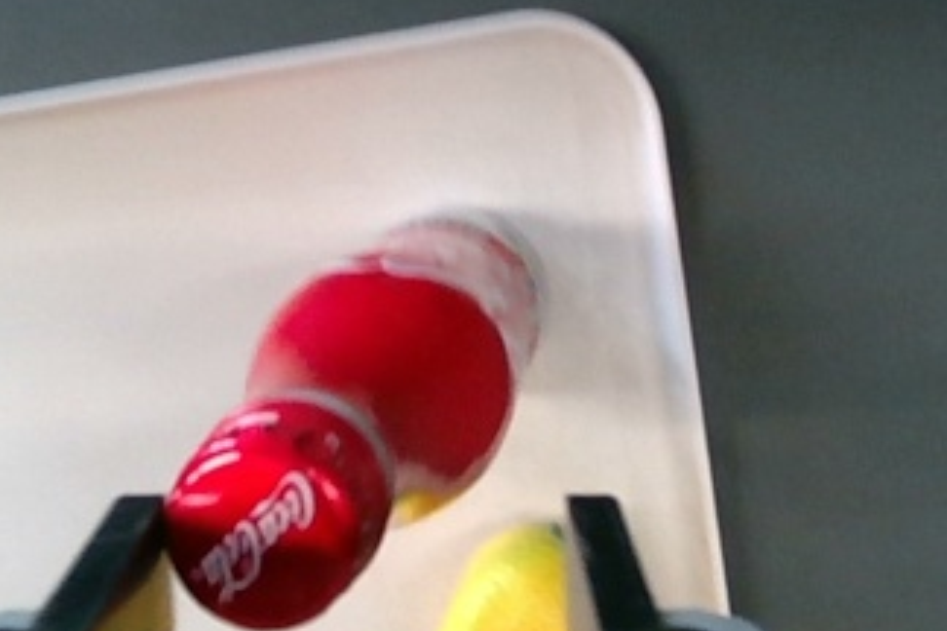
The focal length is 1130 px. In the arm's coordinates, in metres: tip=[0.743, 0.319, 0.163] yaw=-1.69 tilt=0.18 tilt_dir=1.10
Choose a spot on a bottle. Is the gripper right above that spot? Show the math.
Bottle: at (387, 372)
Going straight down, the gripper lands at: (351, 549)
Gap right in the image ≈ -0.003 m
Gap up in the image ≈ 0.015 m
Image right, in the arm's axes = (cos(yaw), sin(yaw)) = (cos(-1.69), sin(-1.69)) = (-0.119, -0.993)
Image up, in the arm's axes = (-sin(yaw), cos(yaw)) = (0.993, -0.119)
Move = gap right · image right + gap up · image up = -0.003 · (-0.119, -0.993) + 0.015 · (0.993, -0.119) = (0.015, 0.001) m
Target = tip + move = (0.743, 0.319) + (0.015, 0.001) = (0.758, 0.320) m
Distance to move = √(0.015² + 0.001²) = 0.015 m
Lined up (within 0.02 m)? 0.015 < 0.02, so yes
